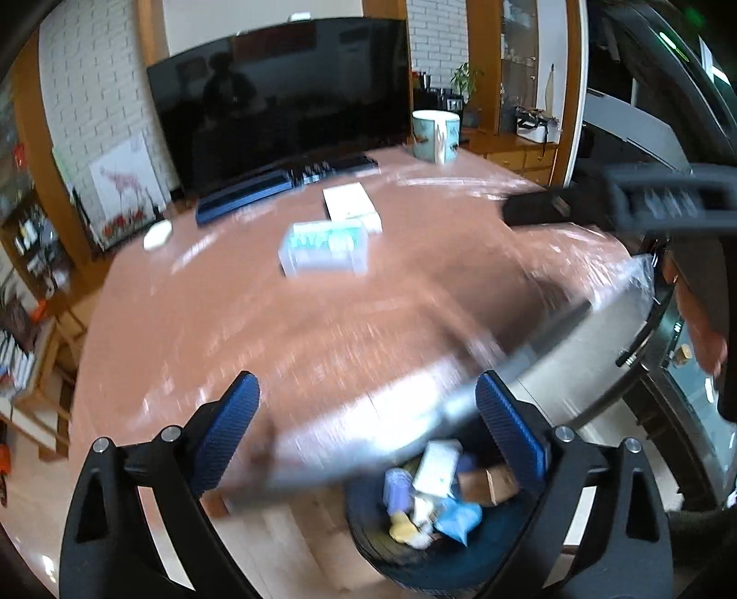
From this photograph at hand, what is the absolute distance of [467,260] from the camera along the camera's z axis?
0.843 ft

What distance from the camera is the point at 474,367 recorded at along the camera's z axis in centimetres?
18.1

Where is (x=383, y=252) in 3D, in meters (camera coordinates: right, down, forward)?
(0.017, -0.048, 0.274)

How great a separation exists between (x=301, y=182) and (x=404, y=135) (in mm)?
1267

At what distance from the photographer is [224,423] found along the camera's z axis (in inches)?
3.24

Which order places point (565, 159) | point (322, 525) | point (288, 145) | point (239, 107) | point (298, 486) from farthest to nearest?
1. point (565, 159)
2. point (288, 145)
3. point (239, 107)
4. point (322, 525)
5. point (298, 486)

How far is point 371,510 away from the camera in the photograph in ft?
1.008

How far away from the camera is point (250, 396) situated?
10.6 centimetres

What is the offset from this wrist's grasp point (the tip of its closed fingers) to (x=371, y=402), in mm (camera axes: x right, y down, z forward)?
(4, 29, 42)

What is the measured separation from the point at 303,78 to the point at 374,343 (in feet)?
4.322

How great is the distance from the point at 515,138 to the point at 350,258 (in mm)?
2238

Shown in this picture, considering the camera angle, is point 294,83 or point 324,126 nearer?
point 294,83

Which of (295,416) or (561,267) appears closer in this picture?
(295,416)

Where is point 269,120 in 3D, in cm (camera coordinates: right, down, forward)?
(-43.4, -81.0, 103.5)

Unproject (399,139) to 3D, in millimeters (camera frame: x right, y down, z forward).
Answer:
(186, -895, 1385)

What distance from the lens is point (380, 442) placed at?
13.5cm

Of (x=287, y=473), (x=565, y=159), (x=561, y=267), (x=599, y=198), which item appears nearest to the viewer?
(x=599, y=198)

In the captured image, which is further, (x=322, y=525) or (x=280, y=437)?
(x=322, y=525)

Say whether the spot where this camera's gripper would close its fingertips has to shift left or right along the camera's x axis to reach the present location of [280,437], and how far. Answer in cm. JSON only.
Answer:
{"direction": "left", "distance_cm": 5.4}

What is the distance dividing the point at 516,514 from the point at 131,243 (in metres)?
0.731

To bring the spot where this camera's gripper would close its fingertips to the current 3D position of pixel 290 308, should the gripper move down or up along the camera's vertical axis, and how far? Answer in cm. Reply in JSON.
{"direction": "up", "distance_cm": 2.9}

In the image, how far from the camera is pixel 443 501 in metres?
0.311

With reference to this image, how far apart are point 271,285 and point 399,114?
57.06 inches

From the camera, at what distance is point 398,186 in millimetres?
374

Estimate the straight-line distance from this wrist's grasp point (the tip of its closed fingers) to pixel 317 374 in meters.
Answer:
0.068

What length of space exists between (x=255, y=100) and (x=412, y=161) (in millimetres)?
981

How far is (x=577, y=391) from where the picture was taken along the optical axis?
0.732 meters
